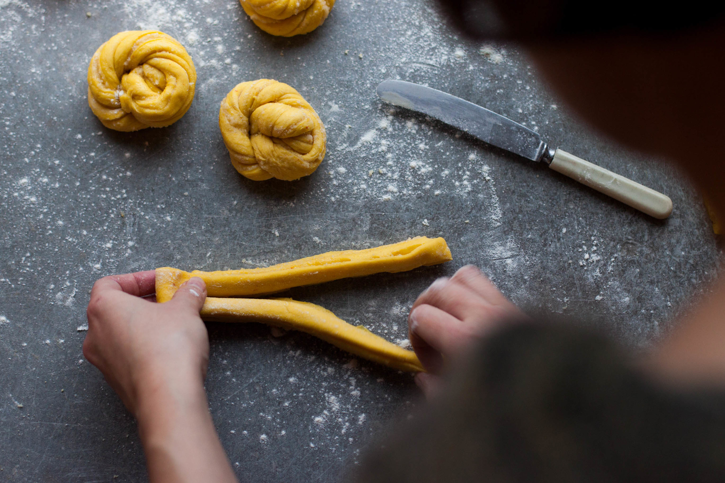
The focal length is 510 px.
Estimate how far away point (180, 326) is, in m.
0.318
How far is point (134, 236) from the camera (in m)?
0.399
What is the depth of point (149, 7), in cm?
42.2
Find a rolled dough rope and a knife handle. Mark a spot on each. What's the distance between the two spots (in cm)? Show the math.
Rolled dough rope: pixel (310, 269), depth ≈ 38.3 cm
Knife handle: pixel (612, 184), depth ≈ 40.9 cm
Gap across the image ≈ 25.1 cm
Depth gap = 40.9 - 38.3 = 2.6 cm
Straight-line distance = √(gap across the image² + depth gap²) = √(25.1² + 2.6²) = 25.2 cm
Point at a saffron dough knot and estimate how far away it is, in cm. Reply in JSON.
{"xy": [140, 81], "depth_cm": 37.8}
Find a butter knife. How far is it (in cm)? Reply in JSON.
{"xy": [521, 143], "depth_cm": 40.9}
